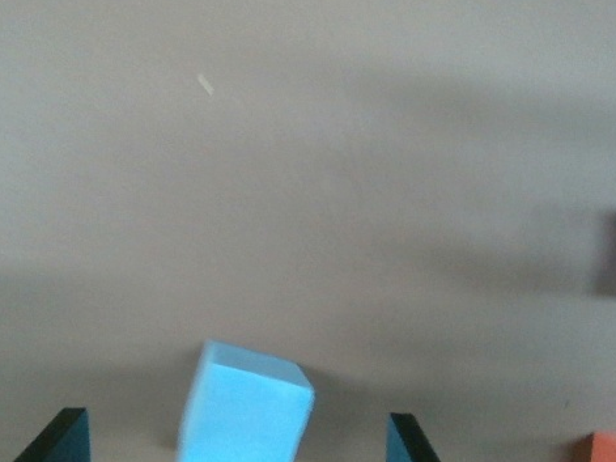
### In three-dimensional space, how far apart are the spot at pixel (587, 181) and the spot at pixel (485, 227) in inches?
3 inches

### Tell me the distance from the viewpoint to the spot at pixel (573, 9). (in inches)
14 inches

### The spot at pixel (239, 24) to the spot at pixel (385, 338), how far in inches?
9 inches

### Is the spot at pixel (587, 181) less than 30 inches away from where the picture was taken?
Yep

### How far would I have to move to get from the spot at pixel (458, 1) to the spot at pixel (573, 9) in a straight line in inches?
3 inches

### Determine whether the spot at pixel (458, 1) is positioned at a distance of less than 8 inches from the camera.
Nope

